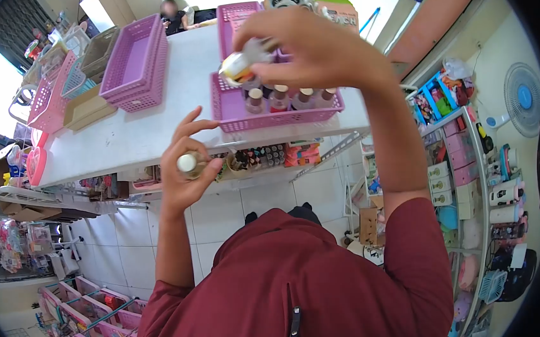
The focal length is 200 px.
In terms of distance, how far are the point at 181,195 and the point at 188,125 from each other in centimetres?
10.2

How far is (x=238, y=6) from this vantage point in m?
0.399

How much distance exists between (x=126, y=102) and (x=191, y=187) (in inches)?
11.11

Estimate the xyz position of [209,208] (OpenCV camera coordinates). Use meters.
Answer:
(-0.439, 0.292, 1.366)

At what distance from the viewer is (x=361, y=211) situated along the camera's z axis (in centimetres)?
92.2

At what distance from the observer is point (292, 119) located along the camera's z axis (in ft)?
1.219

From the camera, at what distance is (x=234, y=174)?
2.687 feet

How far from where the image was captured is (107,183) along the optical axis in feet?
2.103

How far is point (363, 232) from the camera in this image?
0.898 m

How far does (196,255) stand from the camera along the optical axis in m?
1.292

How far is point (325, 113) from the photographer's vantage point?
0.366 meters

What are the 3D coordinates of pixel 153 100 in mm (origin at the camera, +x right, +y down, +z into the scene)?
(-260, -154, 366)

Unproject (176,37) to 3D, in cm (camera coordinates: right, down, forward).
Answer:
(-26.9, -39.1, 43.8)

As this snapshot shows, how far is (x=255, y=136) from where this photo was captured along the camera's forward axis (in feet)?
1.285
